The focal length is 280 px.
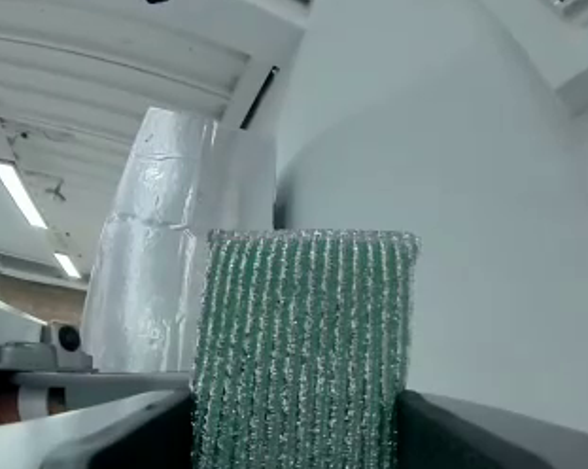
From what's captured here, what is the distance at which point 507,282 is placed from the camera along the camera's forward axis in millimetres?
254

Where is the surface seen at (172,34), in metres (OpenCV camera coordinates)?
(-0.655, -1.099, 1.325)

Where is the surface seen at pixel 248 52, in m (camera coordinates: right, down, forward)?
(-0.207, -0.848, 1.198)

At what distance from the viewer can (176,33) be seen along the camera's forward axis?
4.325 feet

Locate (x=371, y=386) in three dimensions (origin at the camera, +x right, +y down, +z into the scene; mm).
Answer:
(25, 49, 84)

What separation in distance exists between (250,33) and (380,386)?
4.620 ft

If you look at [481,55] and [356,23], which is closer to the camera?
[481,55]

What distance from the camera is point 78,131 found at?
72.67 inches

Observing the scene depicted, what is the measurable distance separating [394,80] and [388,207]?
0.262m

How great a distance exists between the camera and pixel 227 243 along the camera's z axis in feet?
0.344

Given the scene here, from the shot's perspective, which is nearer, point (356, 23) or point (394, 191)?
point (394, 191)

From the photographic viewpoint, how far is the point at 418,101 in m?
0.431

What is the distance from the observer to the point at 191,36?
1.350 m

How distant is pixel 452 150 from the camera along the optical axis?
35.4 centimetres

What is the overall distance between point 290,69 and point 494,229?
45.85 inches

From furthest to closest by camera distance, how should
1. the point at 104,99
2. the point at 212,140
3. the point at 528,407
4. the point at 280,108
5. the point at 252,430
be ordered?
the point at 104,99, the point at 280,108, the point at 212,140, the point at 528,407, the point at 252,430

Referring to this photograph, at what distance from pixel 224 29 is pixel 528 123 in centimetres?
126.9

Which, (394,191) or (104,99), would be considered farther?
(104,99)

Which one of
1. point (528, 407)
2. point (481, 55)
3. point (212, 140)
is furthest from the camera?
point (212, 140)

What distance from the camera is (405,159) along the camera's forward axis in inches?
17.05

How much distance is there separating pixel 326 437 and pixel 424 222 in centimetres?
35.2

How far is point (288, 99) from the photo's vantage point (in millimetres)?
1070

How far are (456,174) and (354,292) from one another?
0.326 meters
